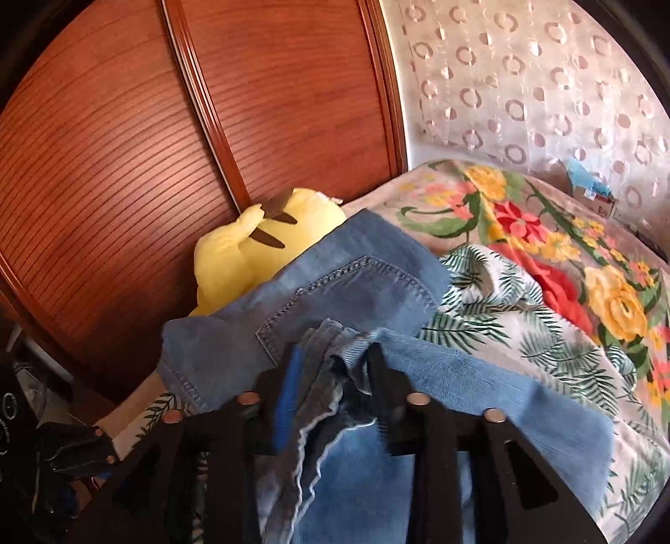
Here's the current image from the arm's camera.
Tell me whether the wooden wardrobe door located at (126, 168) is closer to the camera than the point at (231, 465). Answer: nope
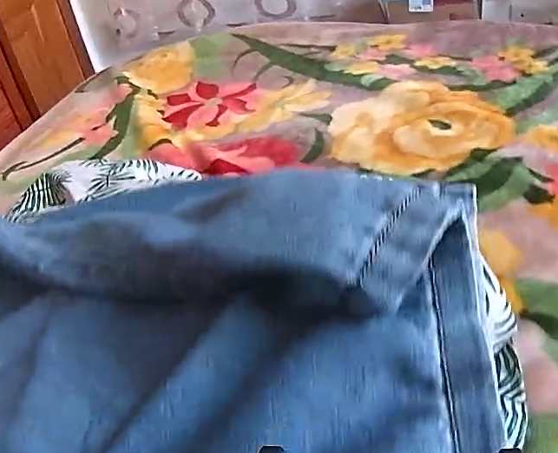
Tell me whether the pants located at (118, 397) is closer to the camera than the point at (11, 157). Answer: yep
